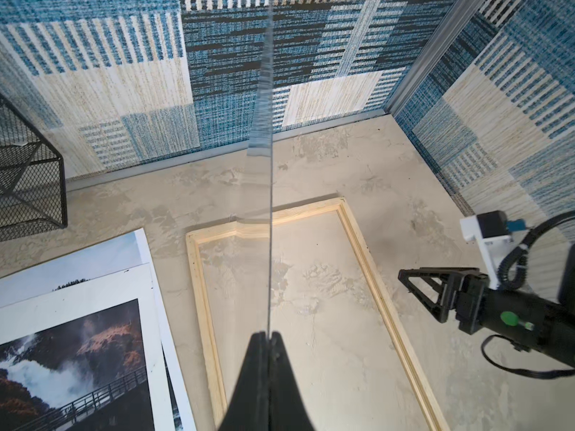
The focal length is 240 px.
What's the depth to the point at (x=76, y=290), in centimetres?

Roughly 35.9 centimetres.

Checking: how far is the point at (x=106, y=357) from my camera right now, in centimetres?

About 33.7 centimetres from the camera.

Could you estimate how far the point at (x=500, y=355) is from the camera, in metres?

That's 0.491 metres.

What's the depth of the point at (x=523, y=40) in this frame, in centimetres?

About 47.3 centimetres from the camera.

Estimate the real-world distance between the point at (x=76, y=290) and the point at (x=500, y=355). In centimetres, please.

Around 75.0 centimetres, point to point.

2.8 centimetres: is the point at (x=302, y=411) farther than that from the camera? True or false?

True.

